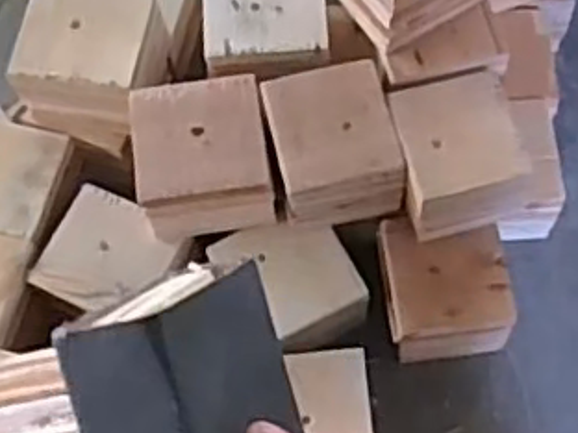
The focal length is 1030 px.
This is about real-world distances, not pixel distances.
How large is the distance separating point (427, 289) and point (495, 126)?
129 millimetres

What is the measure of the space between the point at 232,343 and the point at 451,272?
457 millimetres

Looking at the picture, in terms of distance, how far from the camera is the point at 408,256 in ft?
2.505

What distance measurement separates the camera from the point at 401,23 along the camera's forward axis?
72.8 cm

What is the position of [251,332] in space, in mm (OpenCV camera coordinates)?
(-12, 37, 335)

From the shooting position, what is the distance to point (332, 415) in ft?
2.397

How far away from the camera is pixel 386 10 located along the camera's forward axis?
70.8 centimetres

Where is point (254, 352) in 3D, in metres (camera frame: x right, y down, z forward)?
(-0.011, 0.043, 0.334)

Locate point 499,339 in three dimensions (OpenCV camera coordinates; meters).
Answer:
(0.160, 0.093, 0.781)

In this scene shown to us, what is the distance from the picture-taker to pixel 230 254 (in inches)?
31.05

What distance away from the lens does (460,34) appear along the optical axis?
0.761 metres

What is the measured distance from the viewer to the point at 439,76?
0.753 metres

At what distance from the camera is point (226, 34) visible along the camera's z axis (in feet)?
2.511

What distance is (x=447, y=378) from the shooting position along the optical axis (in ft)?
2.647

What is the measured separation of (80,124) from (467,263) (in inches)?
12.99
